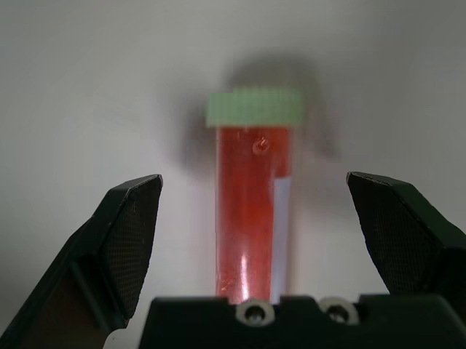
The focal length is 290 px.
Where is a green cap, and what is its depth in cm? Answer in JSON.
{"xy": [248, 105], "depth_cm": 9.8}
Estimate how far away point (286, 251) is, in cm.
11.9
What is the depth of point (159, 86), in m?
0.121
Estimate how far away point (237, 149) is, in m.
0.103
